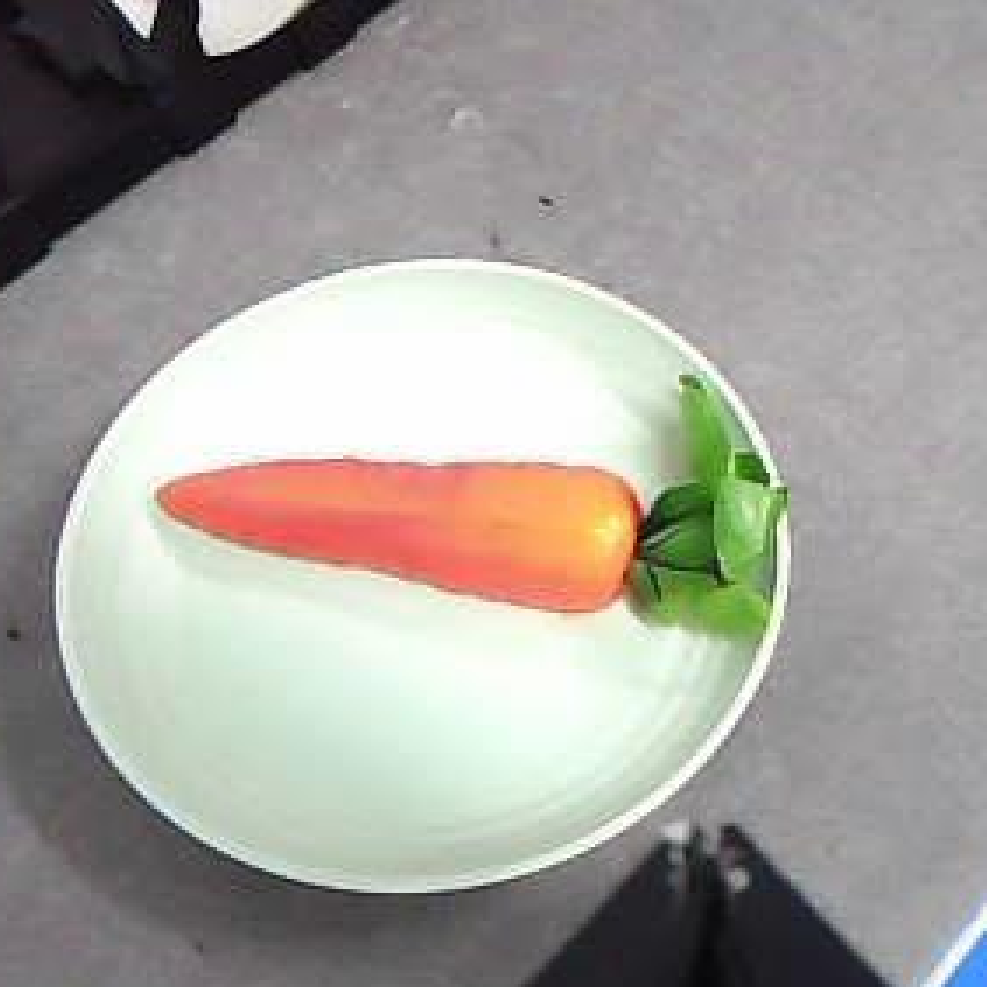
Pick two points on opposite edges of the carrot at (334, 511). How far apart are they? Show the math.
True size ≈ 13.9 cm
Edge pixels: (159, 492), (635, 545)
Size in pixels = sqrt((635 - 159)^2 + (545 - 492)^2) = 479 px
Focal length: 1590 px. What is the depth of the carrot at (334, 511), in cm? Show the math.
Distance = focal length * true size / size in pixels = 1590 * 13.9 / 479 = 46.1 cm
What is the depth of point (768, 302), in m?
0.522
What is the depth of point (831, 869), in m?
0.429
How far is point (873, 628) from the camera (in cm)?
46.5
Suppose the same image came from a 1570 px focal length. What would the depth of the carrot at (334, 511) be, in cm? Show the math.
Distance = focal length * true size / size in pixels = 1570 * 13.9 / 479 = 45.6 cm
